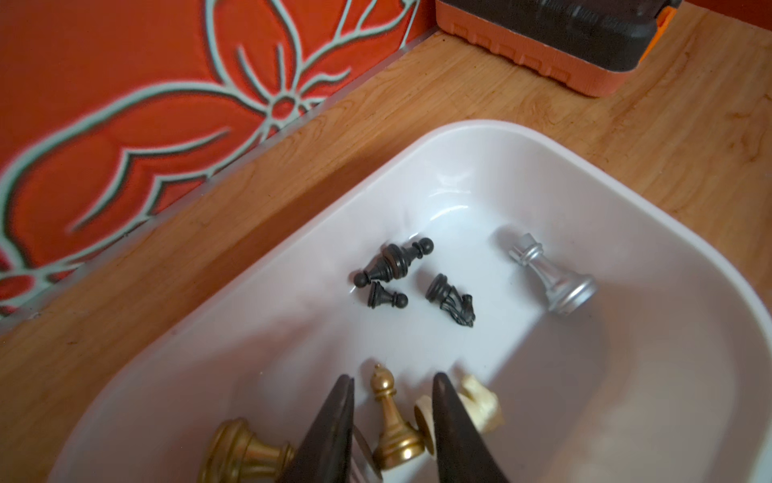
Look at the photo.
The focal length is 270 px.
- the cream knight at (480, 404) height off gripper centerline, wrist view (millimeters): 45 down
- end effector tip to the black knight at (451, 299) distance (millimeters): 74
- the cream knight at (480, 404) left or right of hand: right
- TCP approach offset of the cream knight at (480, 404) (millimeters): 23
